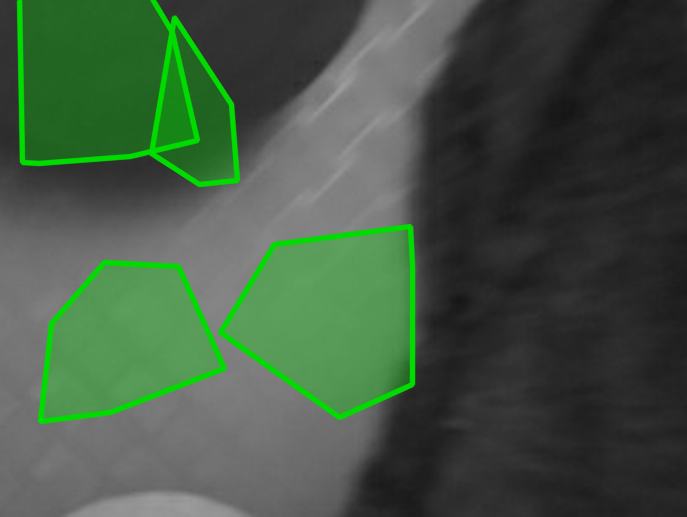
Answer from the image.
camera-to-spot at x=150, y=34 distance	9.1cm
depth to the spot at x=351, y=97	12.4cm
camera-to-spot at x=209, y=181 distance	11.9cm
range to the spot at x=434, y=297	12.2cm
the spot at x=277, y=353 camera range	11.8cm
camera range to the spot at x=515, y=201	12.0cm
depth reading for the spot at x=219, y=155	12.0cm
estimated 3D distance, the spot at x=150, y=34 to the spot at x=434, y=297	5.4cm
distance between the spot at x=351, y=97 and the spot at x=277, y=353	3.7cm
